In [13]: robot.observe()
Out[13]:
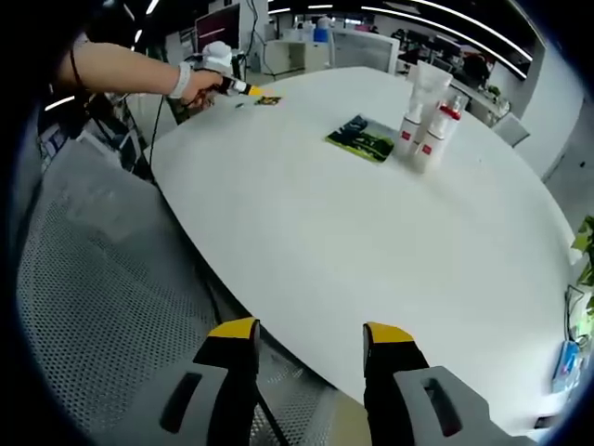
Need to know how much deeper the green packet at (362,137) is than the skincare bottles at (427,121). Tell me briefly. About 9.8 cm.
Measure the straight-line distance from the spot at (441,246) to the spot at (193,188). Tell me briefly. 38.4 cm
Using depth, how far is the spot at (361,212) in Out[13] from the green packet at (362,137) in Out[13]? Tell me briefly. That's roughly 17.3 cm.
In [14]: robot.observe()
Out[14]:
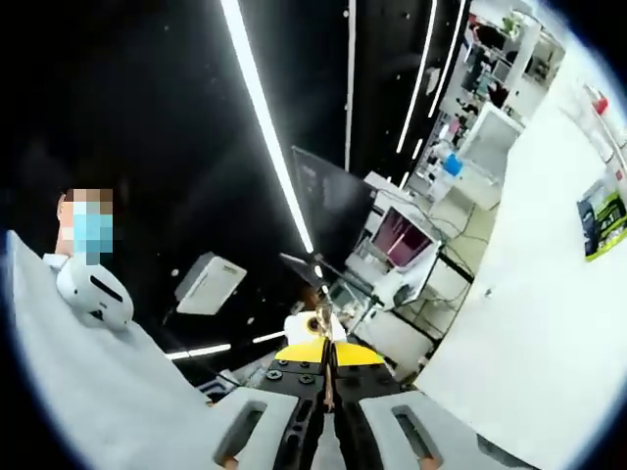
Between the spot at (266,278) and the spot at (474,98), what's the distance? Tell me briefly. The distance is about 639.7 cm.
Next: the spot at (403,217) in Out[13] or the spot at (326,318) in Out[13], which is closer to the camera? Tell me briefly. Closer: the spot at (326,318) in Out[13]
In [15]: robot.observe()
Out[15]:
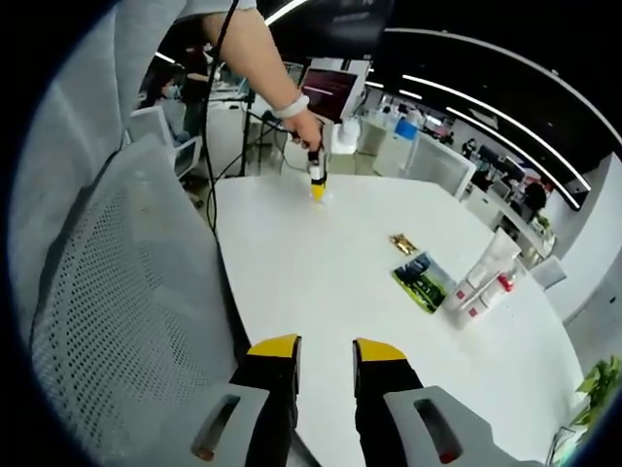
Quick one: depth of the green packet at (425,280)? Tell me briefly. Roughly 38.3 cm from the viewpoint.
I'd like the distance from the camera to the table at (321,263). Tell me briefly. That's 35.8 cm.
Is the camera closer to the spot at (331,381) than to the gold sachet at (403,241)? Yes.
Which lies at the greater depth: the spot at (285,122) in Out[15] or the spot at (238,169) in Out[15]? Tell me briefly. The spot at (238,169) in Out[15] is further.
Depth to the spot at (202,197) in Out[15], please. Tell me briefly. The depth is 142.1 cm.
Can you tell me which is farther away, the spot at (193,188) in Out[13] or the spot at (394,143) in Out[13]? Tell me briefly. The spot at (394,143) in Out[13] is deeper.
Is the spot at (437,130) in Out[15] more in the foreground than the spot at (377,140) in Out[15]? No.
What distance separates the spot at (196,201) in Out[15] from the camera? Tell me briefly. Looks like 135.6 cm.
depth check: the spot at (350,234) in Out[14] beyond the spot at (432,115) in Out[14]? No.
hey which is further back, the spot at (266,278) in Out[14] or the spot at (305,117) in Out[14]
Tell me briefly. The spot at (266,278) in Out[14] is more distant.
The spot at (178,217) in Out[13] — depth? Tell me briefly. The camera is 24.8 cm from the spot at (178,217) in Out[13].
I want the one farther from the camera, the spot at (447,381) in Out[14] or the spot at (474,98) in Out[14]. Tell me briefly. The spot at (474,98) in Out[14] is more distant.
